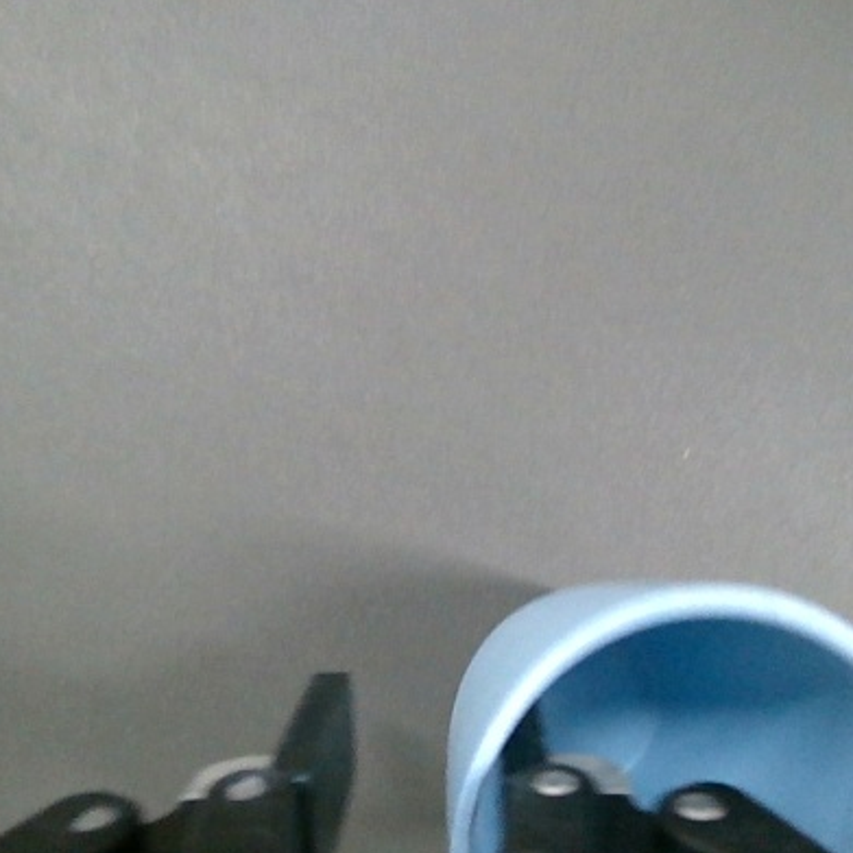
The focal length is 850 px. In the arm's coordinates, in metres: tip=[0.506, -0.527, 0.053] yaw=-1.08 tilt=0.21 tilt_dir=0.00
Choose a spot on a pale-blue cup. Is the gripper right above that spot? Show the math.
Pale-blue cup: pixel (749, 690)
Going straight down, the gripper lands at: (424, 758)
Offset right in the picture ≈ 0.076 m
Offset up in the picture ≈ 0.006 m
Picture right, in the arm's axes = (cos(yaw), sin(yaw)) = (cos(-1.08), sin(-1.08)) = (0.471, -0.882)
Picture up, in the arm's axes = (-sin(yaw), cos(yaw)) = (0.882, 0.471)
Move = offset right × picture right + offset up × picture up = 0.076 × (0.471, -0.882) + 0.006 × (0.882, 0.471) = (0.041, -0.064) m
Goal = tip + move = (0.506, -0.527) + (0.041, -0.064) = (0.547, -0.591) m
Distance to move = √(0.041² + (-0.064)²) = 0.076 m
Lined up (within 0.02 m)? 0.076 ≥ 0.02, so no
